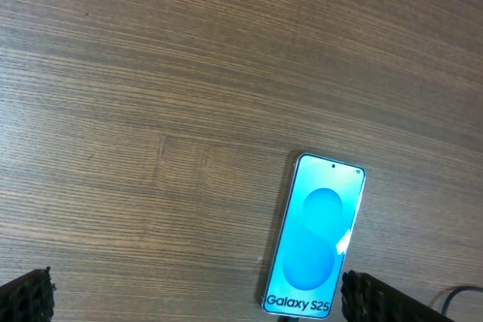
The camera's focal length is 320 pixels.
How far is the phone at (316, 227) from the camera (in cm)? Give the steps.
Physical size ≈ 14.5 cm
Endpoints: (295, 317), (333, 160)
Apparent size = √((333 − 295)² + (317 − 160)²) = 162 px
Distance from the camera = focal length × physical size ÷ apparent size = 320 × 14.5 ÷ 162 = 28.6 cm
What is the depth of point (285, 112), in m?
0.274
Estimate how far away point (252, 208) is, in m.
0.275
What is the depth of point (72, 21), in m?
0.231
